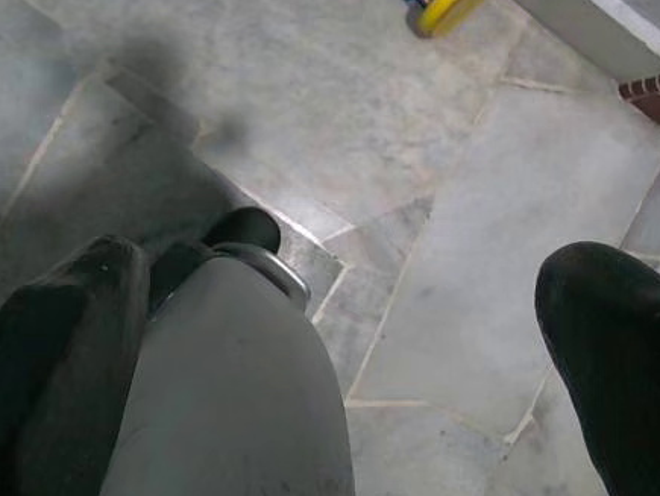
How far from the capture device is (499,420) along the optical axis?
2.242ft

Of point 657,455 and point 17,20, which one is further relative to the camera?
point 17,20

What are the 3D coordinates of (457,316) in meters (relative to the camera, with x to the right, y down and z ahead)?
(0.132, 0.071, 0.663)

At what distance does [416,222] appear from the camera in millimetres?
643

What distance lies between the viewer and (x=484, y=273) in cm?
66.2

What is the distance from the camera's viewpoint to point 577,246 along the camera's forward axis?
98mm

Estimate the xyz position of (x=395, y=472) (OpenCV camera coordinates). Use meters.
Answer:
(0.068, 0.239, 0.671)

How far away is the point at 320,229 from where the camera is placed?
0.63 meters

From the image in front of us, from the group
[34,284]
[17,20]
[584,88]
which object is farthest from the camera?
[584,88]

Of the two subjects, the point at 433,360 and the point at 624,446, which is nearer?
the point at 624,446

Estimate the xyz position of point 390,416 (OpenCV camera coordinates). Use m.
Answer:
(0.062, 0.177, 0.663)

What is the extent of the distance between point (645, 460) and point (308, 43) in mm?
575

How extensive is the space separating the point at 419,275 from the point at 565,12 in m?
0.29

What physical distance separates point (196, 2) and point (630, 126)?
467mm

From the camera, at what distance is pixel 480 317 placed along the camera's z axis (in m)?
0.67

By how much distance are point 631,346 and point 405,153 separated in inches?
22.30

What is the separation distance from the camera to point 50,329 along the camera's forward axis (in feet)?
0.22

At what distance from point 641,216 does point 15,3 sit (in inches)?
26.42

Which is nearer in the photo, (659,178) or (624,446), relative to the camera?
(624,446)

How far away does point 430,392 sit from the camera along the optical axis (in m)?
0.67

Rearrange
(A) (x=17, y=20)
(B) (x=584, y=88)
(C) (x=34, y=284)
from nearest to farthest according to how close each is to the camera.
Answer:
1. (C) (x=34, y=284)
2. (A) (x=17, y=20)
3. (B) (x=584, y=88)

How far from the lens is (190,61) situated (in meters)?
0.59

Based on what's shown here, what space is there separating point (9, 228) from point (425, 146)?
0.42 meters
